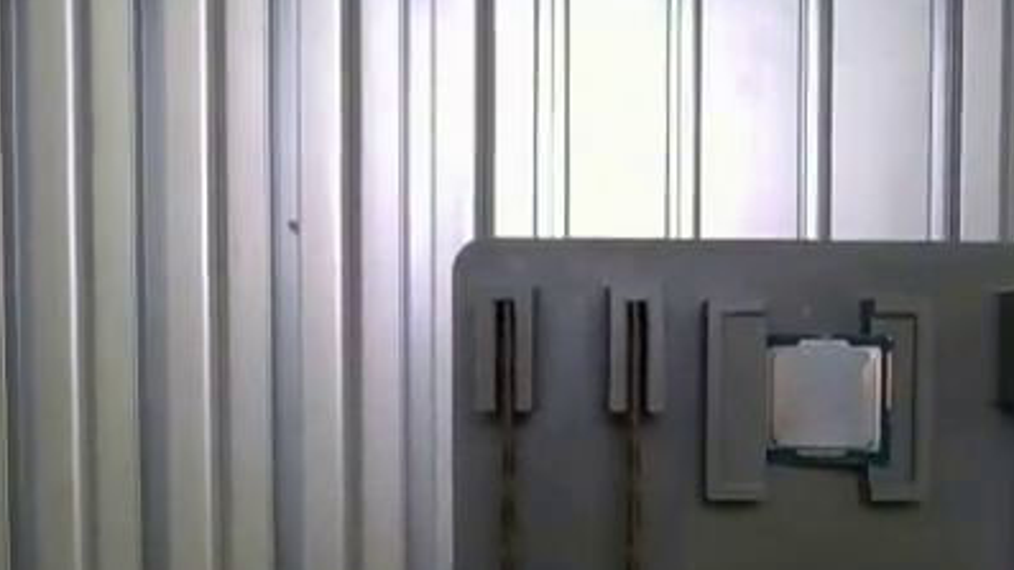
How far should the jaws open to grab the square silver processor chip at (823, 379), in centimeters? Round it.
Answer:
Roughly 3 centimeters.
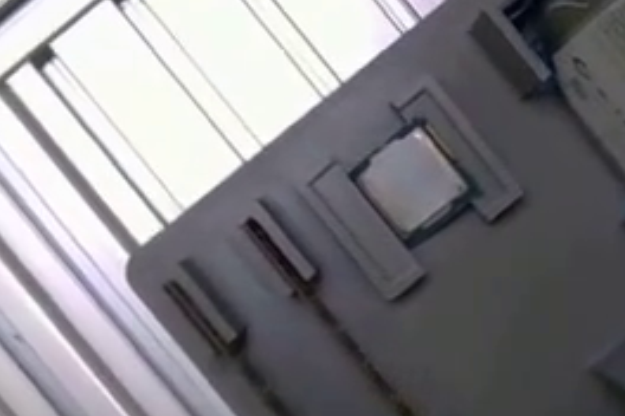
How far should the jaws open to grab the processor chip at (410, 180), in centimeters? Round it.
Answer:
Roughly 3 centimeters.
